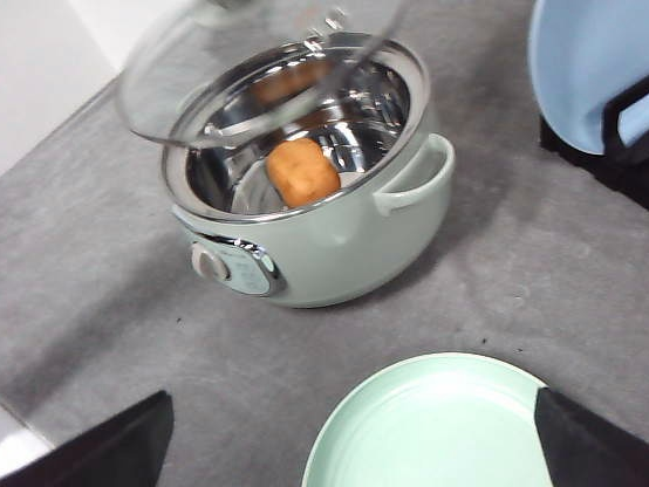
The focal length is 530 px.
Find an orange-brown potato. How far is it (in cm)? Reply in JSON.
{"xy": [299, 169], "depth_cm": 46.4}
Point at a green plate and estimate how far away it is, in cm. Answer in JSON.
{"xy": [427, 468], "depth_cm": 37.3}
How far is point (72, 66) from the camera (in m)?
1.438
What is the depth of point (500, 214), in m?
0.497
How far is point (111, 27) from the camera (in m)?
1.382
